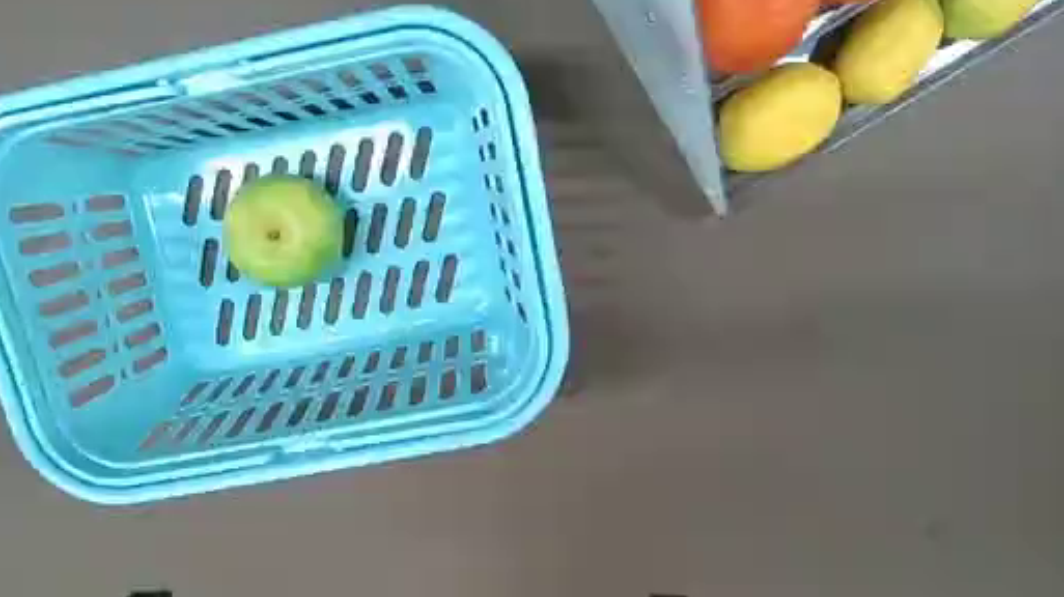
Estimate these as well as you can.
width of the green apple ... 82 mm
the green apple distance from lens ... 542 mm
